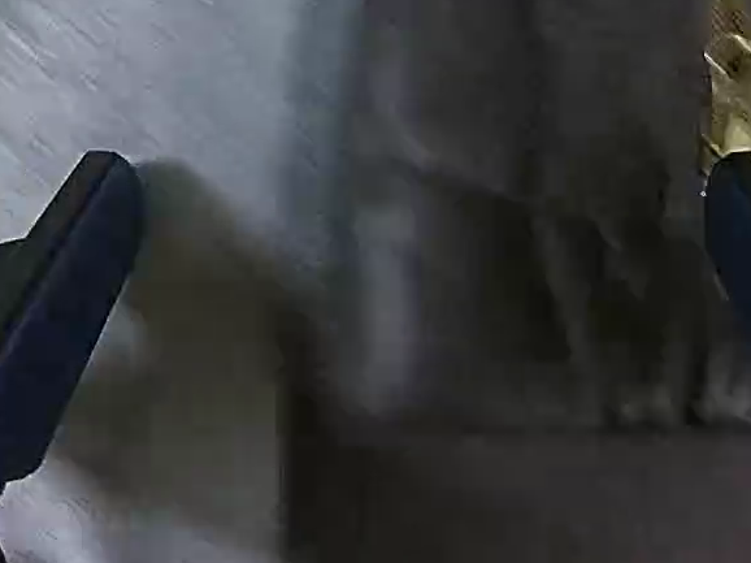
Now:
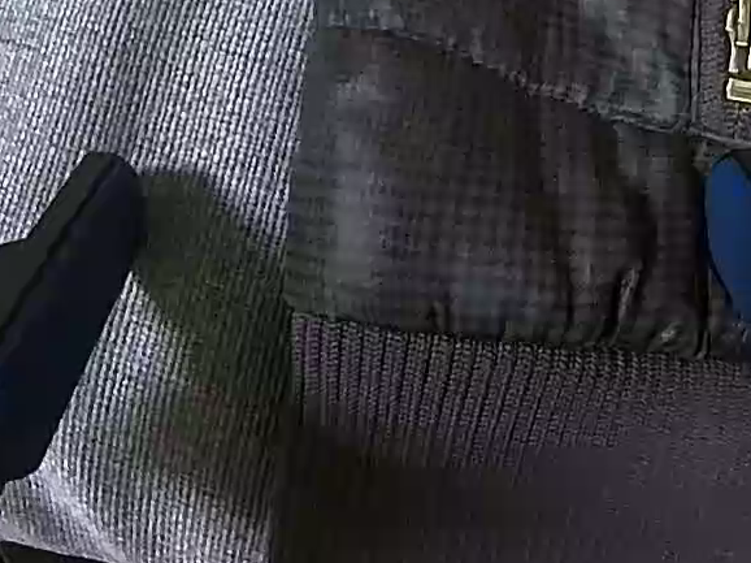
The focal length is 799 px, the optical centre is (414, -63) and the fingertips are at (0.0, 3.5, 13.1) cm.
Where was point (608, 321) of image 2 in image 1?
[607, 409]
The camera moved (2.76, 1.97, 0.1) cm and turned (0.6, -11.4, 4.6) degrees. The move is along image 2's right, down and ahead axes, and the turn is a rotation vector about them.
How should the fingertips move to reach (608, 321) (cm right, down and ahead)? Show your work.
In image 1: (607, 409)
Lens distortion: too large to triangulate
Depth by eye: about 9.4 cm
Right of the camera: about 2.5 cm
Down from the camera: about 5.0 cm
From the fingertips = (right, down, depth) - fingertips = (2.5, 5.0, 9.4) - (0.0, 3.5, 13.1) = (2.5, 1.5, -3.7) cm
Would the fingertips close on that exact spot? maybe
